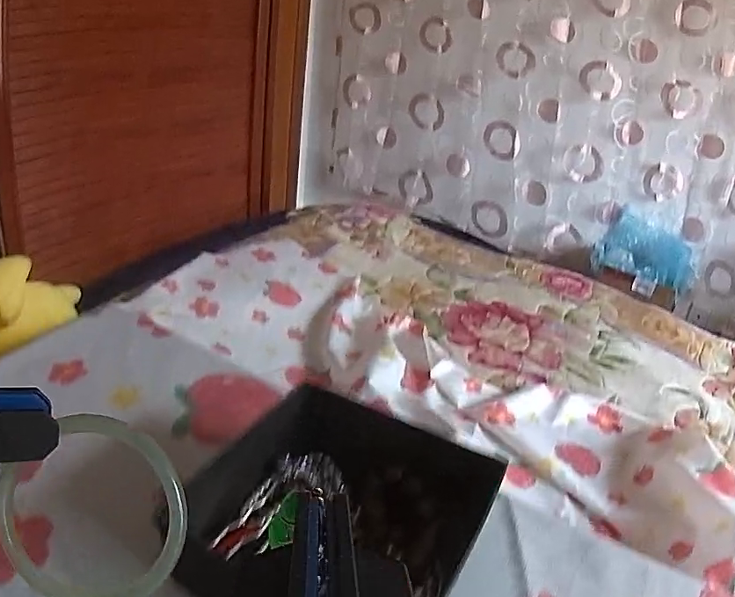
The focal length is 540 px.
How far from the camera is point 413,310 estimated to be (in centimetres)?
111.9

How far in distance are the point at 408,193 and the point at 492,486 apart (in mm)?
2063

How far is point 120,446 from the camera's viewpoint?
0.320 meters

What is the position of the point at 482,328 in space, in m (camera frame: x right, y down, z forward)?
(0.236, 0.058, 1.097)

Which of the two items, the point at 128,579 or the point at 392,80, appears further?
the point at 392,80

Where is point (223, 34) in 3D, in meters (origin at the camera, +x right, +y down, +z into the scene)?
(-0.314, -0.622, 1.120)

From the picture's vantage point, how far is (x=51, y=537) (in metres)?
0.246

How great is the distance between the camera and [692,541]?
0.543 m

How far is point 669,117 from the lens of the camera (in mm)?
1640

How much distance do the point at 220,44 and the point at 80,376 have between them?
3.260 ft

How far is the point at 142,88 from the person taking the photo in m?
0.978

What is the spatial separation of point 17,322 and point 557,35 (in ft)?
6.192

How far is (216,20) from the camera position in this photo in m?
1.082

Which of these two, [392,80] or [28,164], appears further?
[392,80]

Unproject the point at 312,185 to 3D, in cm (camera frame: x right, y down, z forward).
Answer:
(-24.5, -52.0, 244.9)

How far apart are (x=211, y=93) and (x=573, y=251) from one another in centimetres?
144.3

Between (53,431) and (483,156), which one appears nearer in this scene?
(53,431)

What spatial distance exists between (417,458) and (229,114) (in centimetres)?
113.9

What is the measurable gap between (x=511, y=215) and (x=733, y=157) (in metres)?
0.916

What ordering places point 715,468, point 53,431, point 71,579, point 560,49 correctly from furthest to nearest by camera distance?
1. point 560,49
2. point 715,468
3. point 71,579
4. point 53,431

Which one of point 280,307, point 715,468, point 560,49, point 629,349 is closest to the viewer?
point 715,468

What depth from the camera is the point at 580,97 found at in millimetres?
1774

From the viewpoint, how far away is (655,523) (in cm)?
61.0
